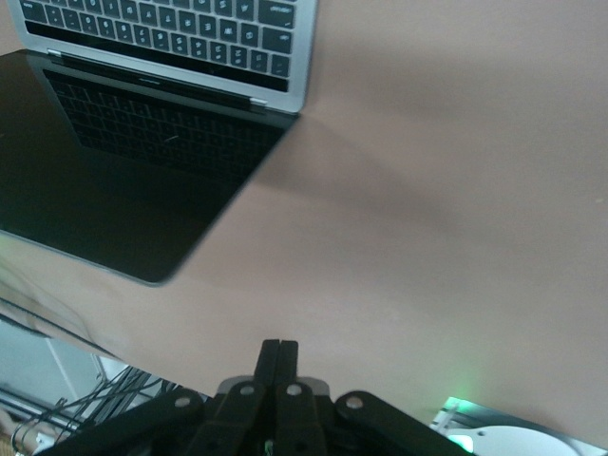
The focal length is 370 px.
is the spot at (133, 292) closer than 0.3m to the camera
No
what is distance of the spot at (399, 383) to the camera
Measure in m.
0.499m
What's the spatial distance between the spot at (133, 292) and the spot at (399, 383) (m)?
0.418m
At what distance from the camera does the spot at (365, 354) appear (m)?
0.486m
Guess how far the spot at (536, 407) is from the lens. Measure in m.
0.446m
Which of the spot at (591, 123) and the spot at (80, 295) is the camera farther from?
The spot at (80, 295)
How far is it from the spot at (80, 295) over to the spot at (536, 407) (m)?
0.702m
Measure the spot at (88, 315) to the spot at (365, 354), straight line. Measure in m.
0.500m
